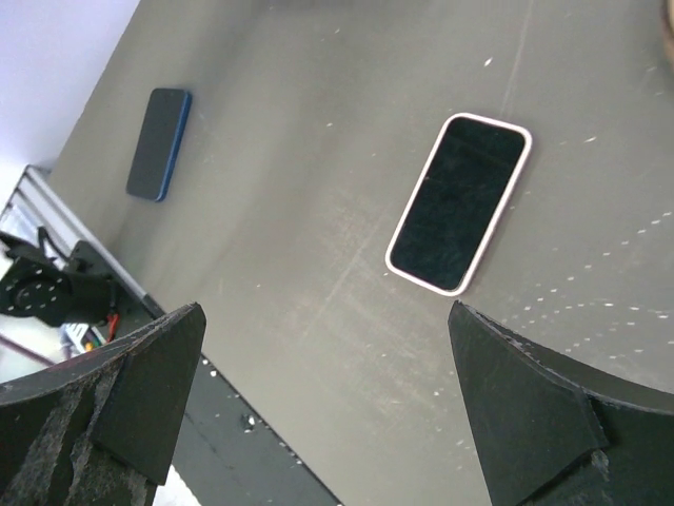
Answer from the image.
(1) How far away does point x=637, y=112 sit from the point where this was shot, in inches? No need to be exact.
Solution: 12 inches
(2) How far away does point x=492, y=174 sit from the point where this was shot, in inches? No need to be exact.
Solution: 14 inches
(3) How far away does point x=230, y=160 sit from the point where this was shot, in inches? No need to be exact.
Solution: 19 inches
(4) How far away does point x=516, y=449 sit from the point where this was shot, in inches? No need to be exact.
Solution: 4 inches
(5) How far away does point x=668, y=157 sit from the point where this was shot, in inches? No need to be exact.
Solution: 12 inches
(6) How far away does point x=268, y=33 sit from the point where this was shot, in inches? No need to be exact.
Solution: 19 inches
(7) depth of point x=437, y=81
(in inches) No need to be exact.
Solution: 15 inches
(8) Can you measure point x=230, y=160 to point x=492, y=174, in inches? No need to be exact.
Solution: 12 inches
